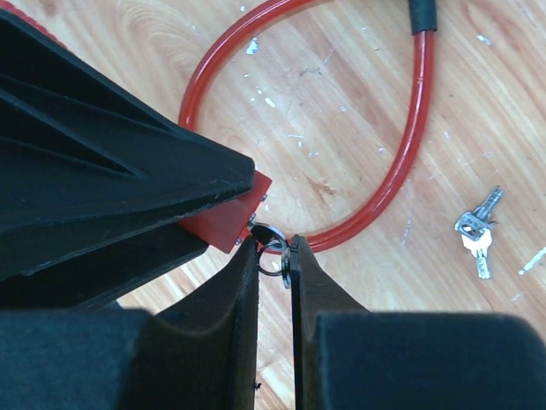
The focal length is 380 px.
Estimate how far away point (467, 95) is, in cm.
25.9
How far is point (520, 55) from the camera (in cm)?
25.0
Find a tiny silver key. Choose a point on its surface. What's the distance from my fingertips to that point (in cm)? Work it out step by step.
Where the fingertips would meet: at (280, 245), depth ≈ 14.9 cm
Tiny silver key: at (476, 246), depth ≈ 26.9 cm
Forward = object depth − fingertip depth = 26.9 − 14.9 = 12.0 cm
Right of the fingertips ≈ 13.5 cm
Down from the fingertips ≈ 1.6 cm
Straight-line distance = √(forward² + right² + down²) = √(12.0² + 13.5² + 1.6²) = 18.1 cm
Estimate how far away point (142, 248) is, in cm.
12.9
